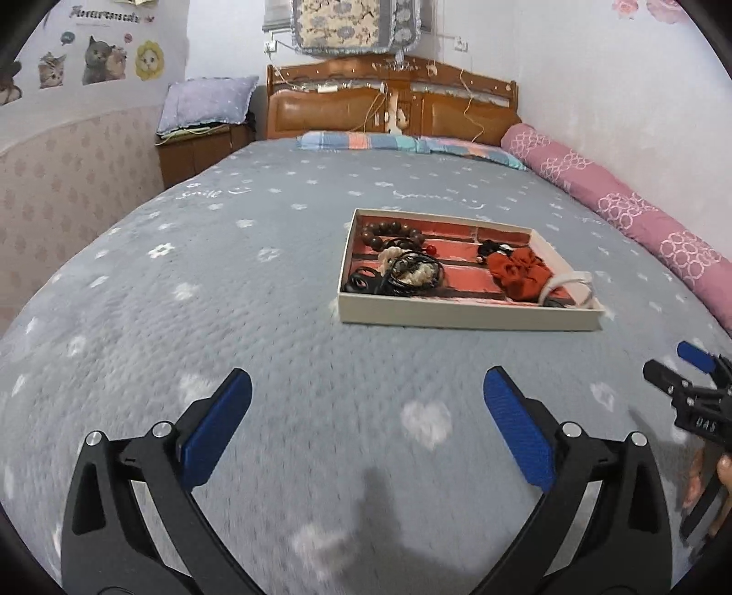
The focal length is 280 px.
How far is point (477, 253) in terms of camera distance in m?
0.411

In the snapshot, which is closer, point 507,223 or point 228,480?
point 228,480

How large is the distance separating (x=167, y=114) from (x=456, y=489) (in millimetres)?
2210

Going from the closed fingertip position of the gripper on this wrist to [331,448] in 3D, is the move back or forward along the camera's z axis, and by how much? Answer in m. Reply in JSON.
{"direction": "forward", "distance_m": 0.045}

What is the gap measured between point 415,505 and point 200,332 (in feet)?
0.805

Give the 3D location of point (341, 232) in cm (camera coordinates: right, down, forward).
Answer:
(-3.9, -9.7, 45.7)

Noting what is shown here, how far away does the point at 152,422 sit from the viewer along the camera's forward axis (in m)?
0.160

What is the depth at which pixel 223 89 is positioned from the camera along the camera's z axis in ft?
4.252

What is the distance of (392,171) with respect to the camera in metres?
0.893

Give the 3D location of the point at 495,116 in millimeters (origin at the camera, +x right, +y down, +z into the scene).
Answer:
(900, -1221, 1546)

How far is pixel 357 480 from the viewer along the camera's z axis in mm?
157

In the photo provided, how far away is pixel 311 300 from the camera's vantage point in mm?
307

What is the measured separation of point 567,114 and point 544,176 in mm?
491

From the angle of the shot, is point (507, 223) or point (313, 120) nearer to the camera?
point (507, 223)

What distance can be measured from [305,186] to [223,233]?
32.2cm

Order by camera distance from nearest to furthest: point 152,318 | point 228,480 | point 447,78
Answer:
point 228,480
point 152,318
point 447,78

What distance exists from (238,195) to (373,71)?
1567mm

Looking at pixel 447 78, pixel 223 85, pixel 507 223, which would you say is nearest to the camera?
pixel 507 223

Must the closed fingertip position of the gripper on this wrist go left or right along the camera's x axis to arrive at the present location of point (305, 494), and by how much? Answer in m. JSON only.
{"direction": "left", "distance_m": 0.039}

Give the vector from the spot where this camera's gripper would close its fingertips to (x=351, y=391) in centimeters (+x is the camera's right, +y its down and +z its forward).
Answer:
(-1.2, 4.5, 8.7)

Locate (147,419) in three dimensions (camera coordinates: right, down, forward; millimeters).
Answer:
(-177, 104, 160)

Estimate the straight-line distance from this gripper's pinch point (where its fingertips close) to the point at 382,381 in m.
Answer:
0.106

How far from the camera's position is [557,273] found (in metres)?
0.374

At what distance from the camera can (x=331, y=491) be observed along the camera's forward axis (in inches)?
5.85

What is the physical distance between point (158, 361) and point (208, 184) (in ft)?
2.349

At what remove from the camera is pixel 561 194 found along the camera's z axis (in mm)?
973

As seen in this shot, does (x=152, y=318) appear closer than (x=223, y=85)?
Yes
